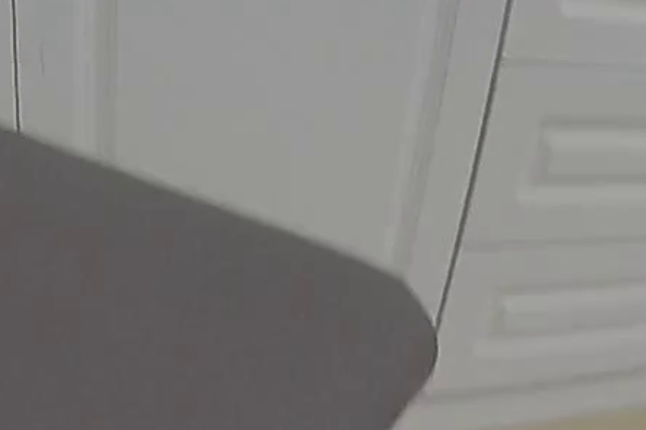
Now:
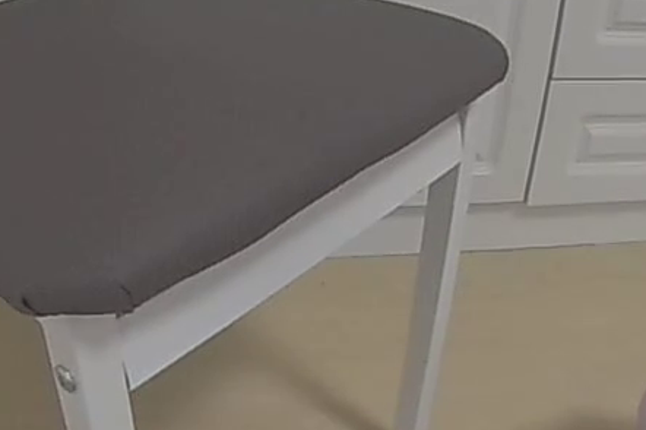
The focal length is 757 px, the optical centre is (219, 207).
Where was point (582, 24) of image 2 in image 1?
[502, 177]
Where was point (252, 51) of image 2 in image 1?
out of view
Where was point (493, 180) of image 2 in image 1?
hidden
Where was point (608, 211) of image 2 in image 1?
[520, 390]
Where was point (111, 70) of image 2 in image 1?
out of view
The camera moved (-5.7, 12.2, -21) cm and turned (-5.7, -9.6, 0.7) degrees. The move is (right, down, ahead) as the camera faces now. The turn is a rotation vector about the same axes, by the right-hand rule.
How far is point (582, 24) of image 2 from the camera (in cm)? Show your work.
Match in image 1: (502, 177)
Lens distortion: too large to triangulate
Depth by eye ≈ 83.1 cm
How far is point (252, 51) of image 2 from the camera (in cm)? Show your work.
Match in image 1: out of view, so can't triangulate
Depth by eye ≈ 47.2 cm
